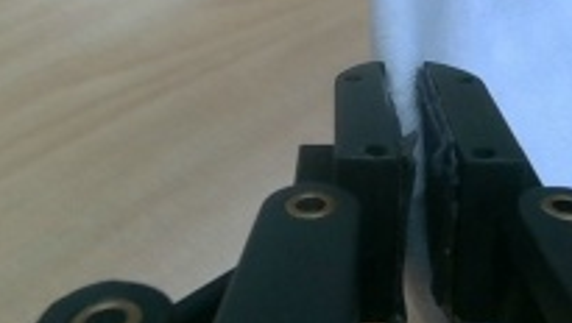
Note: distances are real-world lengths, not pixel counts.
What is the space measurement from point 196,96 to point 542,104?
4.86 inches

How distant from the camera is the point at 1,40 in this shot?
23.1 centimetres

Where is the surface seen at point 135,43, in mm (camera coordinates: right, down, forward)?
(-54, -44, 228)

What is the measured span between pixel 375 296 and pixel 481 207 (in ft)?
0.065

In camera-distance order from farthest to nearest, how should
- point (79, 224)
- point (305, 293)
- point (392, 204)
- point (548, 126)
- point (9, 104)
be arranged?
point (9, 104) > point (79, 224) > point (548, 126) > point (392, 204) > point (305, 293)

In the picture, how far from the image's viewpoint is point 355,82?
109 millimetres

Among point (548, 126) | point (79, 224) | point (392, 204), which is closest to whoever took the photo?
point (392, 204)

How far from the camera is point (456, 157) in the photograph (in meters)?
0.084

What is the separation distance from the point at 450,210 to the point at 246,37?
0.158m

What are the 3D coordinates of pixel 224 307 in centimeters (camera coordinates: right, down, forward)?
(-0.6, 1.5, 6.3)

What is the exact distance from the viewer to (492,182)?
0.081 meters

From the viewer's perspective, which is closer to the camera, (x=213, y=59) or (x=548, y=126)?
(x=548, y=126)

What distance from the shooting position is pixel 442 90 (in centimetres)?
10.0

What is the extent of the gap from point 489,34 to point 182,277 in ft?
0.369

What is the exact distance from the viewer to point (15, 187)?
0.667ft

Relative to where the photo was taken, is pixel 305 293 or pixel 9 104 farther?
pixel 9 104

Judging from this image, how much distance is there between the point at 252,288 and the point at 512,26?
0.107 meters

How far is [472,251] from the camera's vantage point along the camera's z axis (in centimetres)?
8.4

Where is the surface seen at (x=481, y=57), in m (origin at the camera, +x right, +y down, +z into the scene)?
(0.046, -0.025, 0.137)

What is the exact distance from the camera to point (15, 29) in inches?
9.17

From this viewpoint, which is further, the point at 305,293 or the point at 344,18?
the point at 344,18

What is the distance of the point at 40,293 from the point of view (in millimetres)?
187
